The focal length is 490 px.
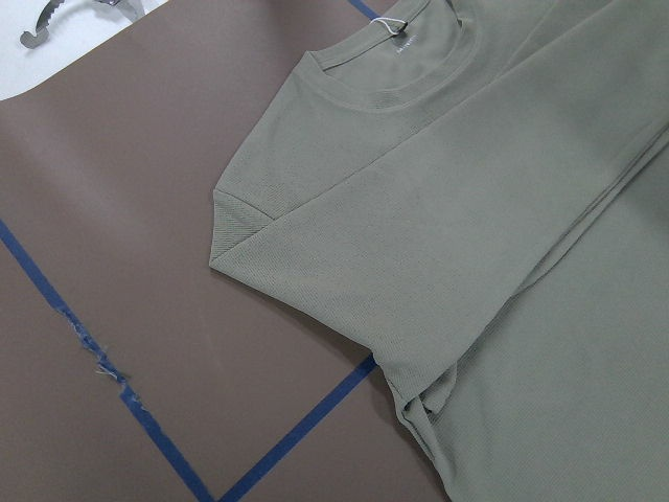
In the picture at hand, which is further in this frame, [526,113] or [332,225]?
[526,113]

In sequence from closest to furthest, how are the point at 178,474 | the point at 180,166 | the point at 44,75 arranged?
the point at 178,474, the point at 180,166, the point at 44,75

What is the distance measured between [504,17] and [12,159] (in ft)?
1.615

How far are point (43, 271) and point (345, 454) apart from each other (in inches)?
11.23

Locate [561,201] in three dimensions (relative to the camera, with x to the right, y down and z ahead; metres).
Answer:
(0.198, -0.046, 0.426)

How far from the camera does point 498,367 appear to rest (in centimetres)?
37.9

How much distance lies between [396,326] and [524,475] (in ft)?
0.460

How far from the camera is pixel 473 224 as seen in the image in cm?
41.8

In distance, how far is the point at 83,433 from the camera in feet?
1.182

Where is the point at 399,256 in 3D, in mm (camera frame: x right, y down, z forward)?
(54, 2, 408)

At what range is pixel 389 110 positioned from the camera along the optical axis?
0.456 m

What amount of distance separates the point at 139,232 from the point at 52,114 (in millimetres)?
152

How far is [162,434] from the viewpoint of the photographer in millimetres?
361

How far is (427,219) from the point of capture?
1.376 ft

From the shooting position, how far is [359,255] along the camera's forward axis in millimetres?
408

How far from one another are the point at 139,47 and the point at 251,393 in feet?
1.152

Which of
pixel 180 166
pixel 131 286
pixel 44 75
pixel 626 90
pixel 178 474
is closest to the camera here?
pixel 178 474

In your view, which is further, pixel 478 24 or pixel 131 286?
pixel 478 24

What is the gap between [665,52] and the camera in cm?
48.3

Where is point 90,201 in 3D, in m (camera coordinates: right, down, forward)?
(-0.212, -0.046, 0.422)

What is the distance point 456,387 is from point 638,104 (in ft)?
1.067

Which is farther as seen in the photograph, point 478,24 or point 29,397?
point 478,24

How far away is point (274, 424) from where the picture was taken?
1.194 feet
